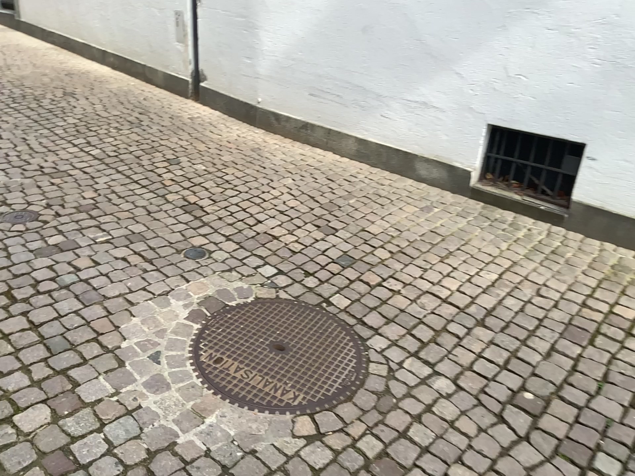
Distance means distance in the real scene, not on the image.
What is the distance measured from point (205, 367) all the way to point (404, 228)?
63.1 inches

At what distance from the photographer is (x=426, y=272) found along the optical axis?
2799mm

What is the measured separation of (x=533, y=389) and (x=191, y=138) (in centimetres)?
328

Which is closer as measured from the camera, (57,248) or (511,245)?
(57,248)

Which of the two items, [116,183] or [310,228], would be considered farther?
[116,183]

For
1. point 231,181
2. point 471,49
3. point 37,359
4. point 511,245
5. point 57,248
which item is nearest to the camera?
point 37,359

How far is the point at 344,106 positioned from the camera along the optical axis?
4.09 m

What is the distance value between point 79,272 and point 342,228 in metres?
1.47

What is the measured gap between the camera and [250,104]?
187 inches

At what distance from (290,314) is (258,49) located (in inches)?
114

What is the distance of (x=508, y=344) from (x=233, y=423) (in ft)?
4.12

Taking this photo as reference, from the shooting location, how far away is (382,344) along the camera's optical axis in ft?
7.57

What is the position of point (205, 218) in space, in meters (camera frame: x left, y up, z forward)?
(0.64, 0.12, 3.18)

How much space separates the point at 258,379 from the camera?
203cm

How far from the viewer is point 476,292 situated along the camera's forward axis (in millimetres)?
2658

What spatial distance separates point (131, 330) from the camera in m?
2.18

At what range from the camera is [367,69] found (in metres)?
3.85

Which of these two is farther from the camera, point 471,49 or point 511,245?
point 471,49

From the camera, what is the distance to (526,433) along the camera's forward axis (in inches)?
74.8

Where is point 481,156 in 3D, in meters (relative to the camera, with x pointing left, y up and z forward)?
(-1.11, 0.54, 3.48)

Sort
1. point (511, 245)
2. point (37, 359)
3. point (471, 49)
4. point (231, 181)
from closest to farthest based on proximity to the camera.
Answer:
point (37, 359), point (511, 245), point (471, 49), point (231, 181)

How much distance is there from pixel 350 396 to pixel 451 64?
237 centimetres

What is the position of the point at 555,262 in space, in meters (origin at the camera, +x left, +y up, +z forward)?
(-1.34, -0.13, 2.91)
